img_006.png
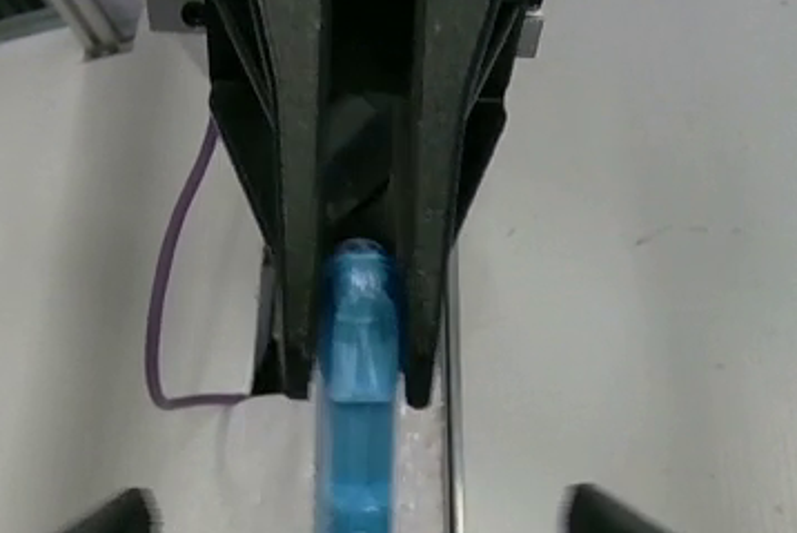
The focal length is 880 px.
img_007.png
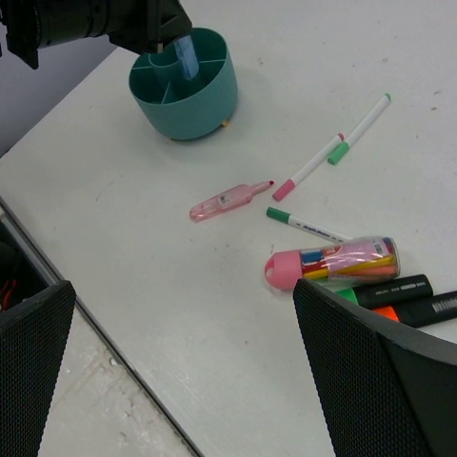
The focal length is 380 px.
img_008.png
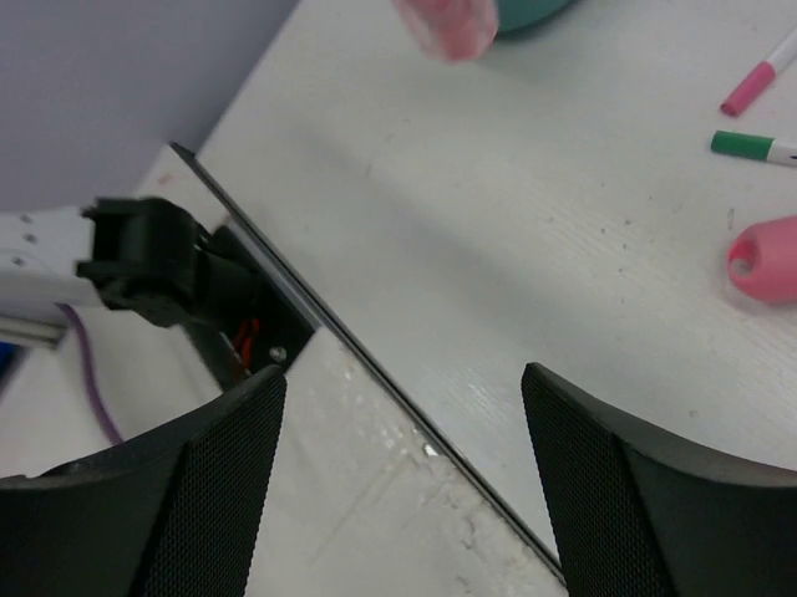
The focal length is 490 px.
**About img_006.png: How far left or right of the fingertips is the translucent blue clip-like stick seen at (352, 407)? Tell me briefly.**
0.1 cm to the left.

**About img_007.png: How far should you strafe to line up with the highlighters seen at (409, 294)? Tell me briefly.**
Something like 22.5 cm to the right.

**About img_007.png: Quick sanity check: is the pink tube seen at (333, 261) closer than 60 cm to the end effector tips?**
Yes.

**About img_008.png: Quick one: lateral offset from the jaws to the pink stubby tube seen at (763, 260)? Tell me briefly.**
Close to 17.3 cm to the right.

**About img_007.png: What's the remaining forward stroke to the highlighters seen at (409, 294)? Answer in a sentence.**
It's 11.1 cm.

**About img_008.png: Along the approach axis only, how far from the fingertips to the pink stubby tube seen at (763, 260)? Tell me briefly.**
8.5 cm ahead.

